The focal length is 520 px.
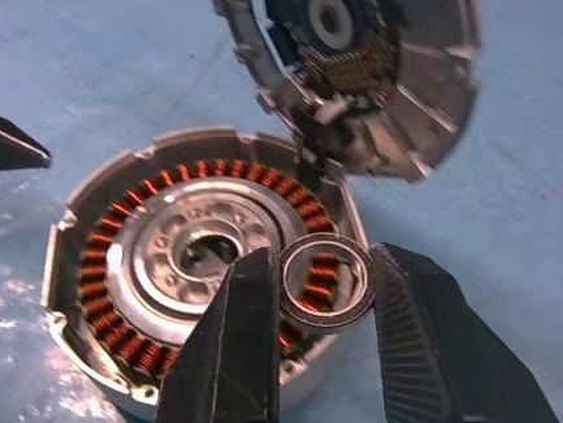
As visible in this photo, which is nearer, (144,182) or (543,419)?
(543,419)

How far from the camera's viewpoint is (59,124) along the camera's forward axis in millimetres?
238

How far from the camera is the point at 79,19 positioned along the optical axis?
0.943 ft

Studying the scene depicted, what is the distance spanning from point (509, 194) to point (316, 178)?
3.21 inches

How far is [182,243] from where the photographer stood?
0.538 ft

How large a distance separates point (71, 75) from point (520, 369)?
0.251 metres

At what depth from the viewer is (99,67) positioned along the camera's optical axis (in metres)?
0.261

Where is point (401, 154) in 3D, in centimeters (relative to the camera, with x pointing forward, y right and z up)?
(13.3, 3.0, 1.4)

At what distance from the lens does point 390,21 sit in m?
0.115

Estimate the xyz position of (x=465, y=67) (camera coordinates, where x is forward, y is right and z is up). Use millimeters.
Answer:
(101, 36, 28)

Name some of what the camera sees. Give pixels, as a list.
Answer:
- small thin metal ring (326,281)

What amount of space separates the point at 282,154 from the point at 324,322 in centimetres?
8.5

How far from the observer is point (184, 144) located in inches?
7.03

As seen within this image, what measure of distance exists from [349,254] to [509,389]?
0.052m

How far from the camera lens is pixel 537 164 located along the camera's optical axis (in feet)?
0.686

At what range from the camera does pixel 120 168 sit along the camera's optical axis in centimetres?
17.4

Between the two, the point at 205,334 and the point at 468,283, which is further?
the point at 468,283

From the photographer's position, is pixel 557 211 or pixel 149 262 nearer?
pixel 149 262
